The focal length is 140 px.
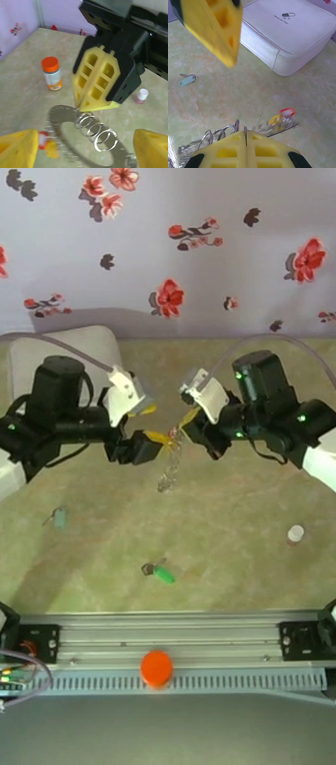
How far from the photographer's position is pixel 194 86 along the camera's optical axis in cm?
39.2

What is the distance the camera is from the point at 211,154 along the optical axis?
0.06 m

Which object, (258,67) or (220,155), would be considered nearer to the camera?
(220,155)

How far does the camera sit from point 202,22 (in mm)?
83

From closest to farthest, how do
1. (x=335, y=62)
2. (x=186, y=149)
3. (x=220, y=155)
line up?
(x=220, y=155) → (x=186, y=149) → (x=335, y=62)

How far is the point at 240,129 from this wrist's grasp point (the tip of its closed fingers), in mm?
261

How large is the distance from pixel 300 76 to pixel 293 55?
10.2cm

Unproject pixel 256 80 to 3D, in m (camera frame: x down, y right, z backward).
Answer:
(-0.010, 0.013, -0.410)

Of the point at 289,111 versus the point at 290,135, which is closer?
the point at 290,135

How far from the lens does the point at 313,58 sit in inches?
18.13

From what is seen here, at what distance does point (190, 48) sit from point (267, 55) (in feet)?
0.89

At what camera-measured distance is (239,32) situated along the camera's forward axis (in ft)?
0.29

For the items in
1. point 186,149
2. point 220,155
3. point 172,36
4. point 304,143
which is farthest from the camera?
point 172,36

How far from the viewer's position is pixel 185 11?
0.300 ft

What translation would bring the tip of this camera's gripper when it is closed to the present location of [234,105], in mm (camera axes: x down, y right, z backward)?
(22, -43, -277)

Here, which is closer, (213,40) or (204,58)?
(213,40)

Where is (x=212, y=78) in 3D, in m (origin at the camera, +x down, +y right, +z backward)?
(-0.015, -0.122, -0.407)

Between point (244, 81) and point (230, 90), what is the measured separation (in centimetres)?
5.1

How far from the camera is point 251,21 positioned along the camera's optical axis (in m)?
0.40

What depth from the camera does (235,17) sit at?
3.32 inches

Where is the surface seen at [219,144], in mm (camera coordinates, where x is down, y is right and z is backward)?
(32, -17, -71)

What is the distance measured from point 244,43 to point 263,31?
98 mm

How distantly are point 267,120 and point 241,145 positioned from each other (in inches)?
11.56

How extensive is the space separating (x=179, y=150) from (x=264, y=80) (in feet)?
0.94

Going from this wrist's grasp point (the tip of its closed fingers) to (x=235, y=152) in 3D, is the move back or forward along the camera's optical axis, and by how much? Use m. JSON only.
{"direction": "back", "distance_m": 0.023}

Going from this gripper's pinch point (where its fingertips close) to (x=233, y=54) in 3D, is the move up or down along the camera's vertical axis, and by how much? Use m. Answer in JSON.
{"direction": "up", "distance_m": 0.055}

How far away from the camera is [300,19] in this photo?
0.41m
